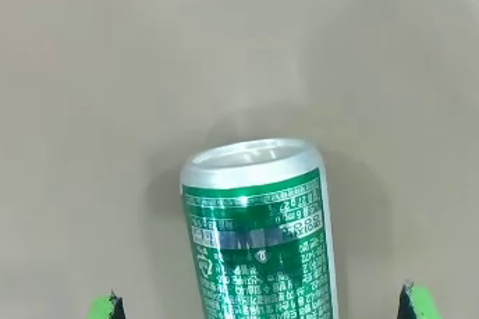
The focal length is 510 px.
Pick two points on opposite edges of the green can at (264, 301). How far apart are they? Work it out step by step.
True span ≈ 5.2 cm
Endpoints: (203, 308), (336, 294)
Span in pixels = √((336 − 203)² + (308 − 294)²) = 134 px
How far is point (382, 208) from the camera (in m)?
0.214
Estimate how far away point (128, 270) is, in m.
0.233
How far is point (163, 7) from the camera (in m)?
0.207
